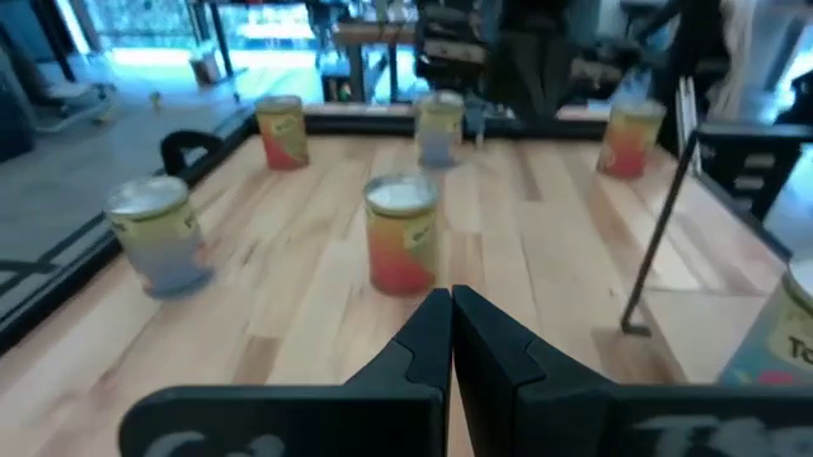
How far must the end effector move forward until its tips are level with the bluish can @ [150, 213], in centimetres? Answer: Around 23.1 centimetres
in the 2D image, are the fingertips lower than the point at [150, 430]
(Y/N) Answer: N
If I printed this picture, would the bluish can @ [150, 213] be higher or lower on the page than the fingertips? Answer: Higher
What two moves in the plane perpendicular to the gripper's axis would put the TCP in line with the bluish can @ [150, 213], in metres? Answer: Left 0.230 metres, down 0.047 metres
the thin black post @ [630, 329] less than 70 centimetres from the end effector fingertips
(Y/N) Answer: Y
